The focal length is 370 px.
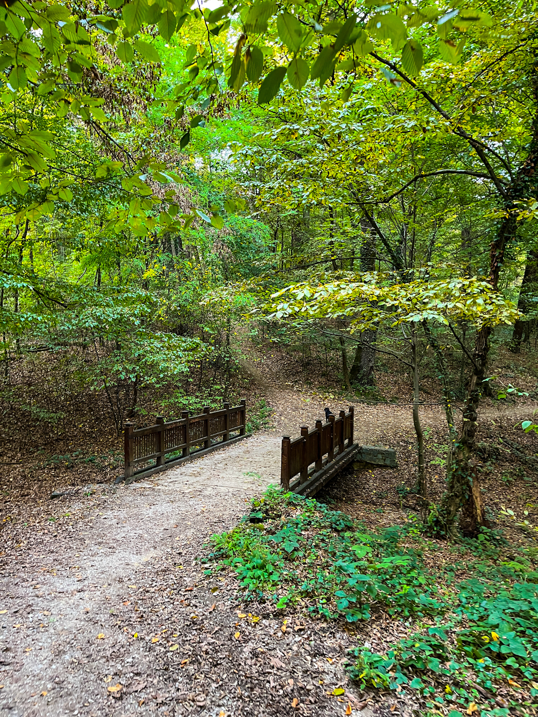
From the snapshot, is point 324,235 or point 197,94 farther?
point 324,235

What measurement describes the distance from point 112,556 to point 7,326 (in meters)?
4.92

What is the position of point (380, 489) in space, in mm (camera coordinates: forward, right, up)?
(8398, 2563, -3001)

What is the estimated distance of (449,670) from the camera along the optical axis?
2.45m

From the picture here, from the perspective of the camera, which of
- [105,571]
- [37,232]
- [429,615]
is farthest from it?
[37,232]

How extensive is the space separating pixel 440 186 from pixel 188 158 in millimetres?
5364

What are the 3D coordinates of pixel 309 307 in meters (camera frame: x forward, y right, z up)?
(4.66, 0.51, 0.65)

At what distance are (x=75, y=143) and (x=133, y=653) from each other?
28.2 feet

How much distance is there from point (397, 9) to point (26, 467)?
32.1 feet

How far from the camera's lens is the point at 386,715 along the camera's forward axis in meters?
2.19

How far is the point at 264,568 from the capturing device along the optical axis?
3615mm

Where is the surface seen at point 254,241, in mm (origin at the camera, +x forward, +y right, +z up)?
(13273, -537, 4236)

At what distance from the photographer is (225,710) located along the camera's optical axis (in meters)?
2.25

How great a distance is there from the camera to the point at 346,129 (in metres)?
5.43

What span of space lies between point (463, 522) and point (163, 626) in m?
5.09

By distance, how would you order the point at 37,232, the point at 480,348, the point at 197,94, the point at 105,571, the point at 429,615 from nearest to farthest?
1. the point at 197,94
2. the point at 429,615
3. the point at 105,571
4. the point at 480,348
5. the point at 37,232

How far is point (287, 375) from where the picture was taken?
17250 mm

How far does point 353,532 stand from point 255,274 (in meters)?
10.6

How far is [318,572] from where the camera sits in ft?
11.8

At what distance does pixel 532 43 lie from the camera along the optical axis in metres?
4.57

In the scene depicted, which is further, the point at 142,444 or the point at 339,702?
the point at 142,444

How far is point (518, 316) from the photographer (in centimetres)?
421
